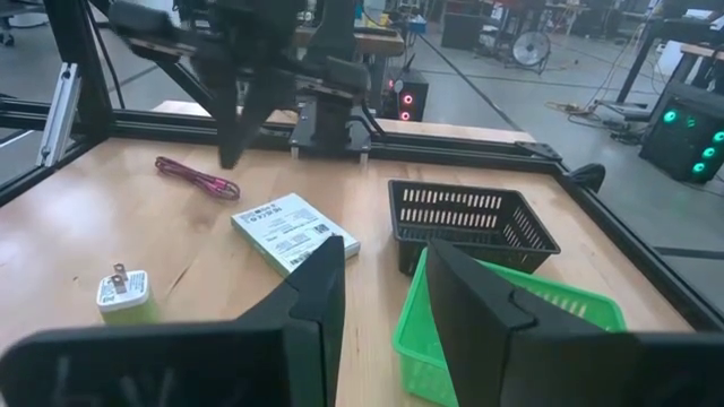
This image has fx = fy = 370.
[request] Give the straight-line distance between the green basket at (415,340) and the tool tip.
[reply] Approximately 7.6 in
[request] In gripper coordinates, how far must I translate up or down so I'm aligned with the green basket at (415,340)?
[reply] 5.6 in down
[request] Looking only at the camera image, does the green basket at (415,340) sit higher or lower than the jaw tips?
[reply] Lower
